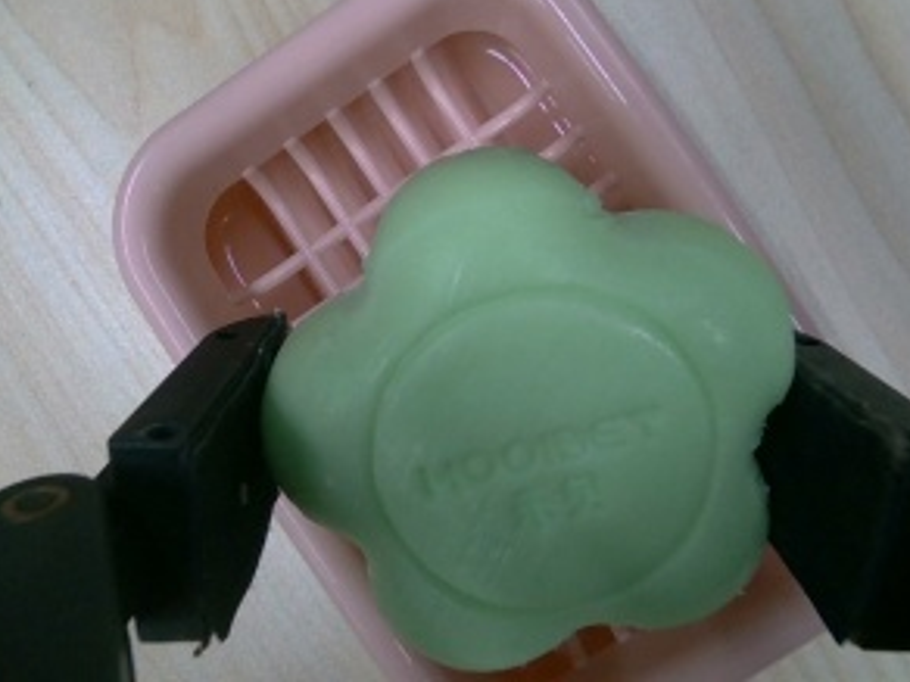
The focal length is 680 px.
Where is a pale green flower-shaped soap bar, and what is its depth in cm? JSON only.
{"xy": [518, 400], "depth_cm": 6.9}
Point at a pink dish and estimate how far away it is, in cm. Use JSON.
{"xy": [465, 54], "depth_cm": 11.2}
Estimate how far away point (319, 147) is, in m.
0.118
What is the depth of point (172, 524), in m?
0.068
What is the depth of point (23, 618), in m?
0.051
